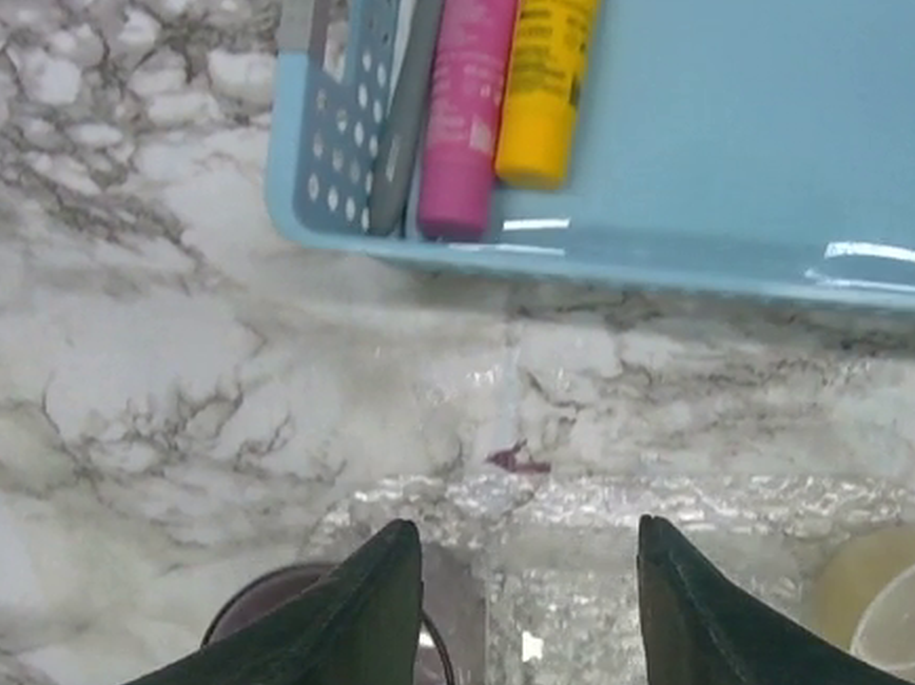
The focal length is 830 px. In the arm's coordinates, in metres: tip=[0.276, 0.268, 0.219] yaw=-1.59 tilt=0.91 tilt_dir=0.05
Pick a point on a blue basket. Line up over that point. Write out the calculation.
Blue basket: at (842, 110)
Spot straight below the gripper: (599, 494)
Error right in the picture: about 0.104 m
Error up in the picture: about 0.155 m
Picture right, in the arm's axes = (cos(yaw), sin(yaw)) = (cos(-1.59), sin(-1.59)) = (-0.019, -1.000)
Picture up, in the arm's axes = (-sin(yaw), cos(yaw)) = (1.000, -0.019)
Move = error right * picture right + error up * picture up = 0.104 * (-0.019, -1.000) + 0.155 * (1.000, -0.019) = (0.153, -0.107) m
Goal = tip + move = (0.276, 0.268) + (0.153, -0.107) = (0.429, 0.161) m
Distance to move = sqrt(0.153^2 + (-0.107)^2) = 0.187 m
Lined up already (within 0.02 m)? 0.187 >= 0.02, so no
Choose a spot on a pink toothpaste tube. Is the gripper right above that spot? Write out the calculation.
Pink toothpaste tube: at (466, 66)
Spot straight below the gripper: (599, 494)
Error right in the picture: about -0.046 m
Error up in the picture: about 0.172 m
Picture right, in the arm's axes = (cos(yaw), sin(yaw)) = (cos(-1.59), sin(-1.59)) = (-0.019, -1.000)
Picture up, in the arm's axes = (-sin(yaw), cos(yaw)) = (1.000, -0.019)
Move = error right * picture right + error up * picture up = -0.046 * (-0.019, -1.000) + 0.172 * (1.000, -0.019) = (0.173, 0.043) m
Goal = tip + move = (0.276, 0.268) + (0.173, 0.043) = (0.449, 0.311) m
Distance to move = sqrt(0.173^2 + 0.043^2) = 0.178 m
Lined up (within 0.02 m)? 0.178 >= 0.02, so no
